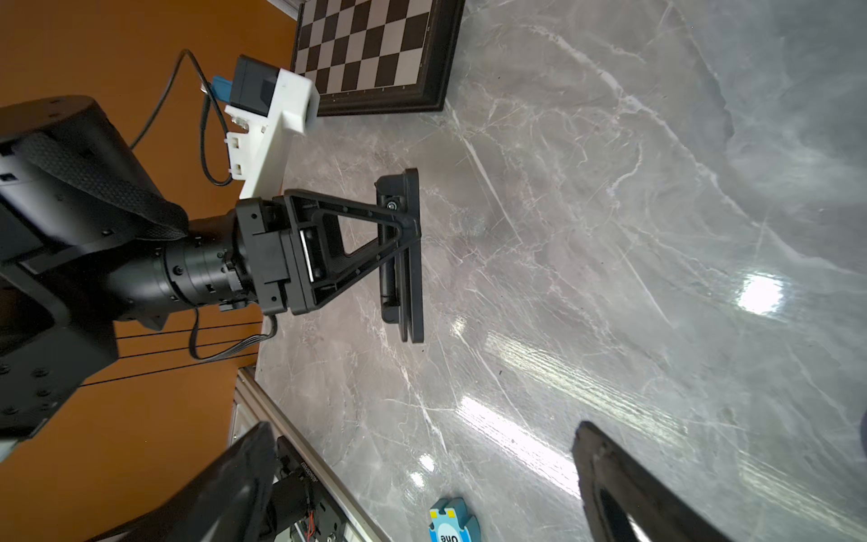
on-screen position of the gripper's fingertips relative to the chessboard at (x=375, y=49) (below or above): below
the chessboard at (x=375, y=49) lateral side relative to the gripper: left
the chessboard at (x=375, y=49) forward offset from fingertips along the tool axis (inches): 15.5
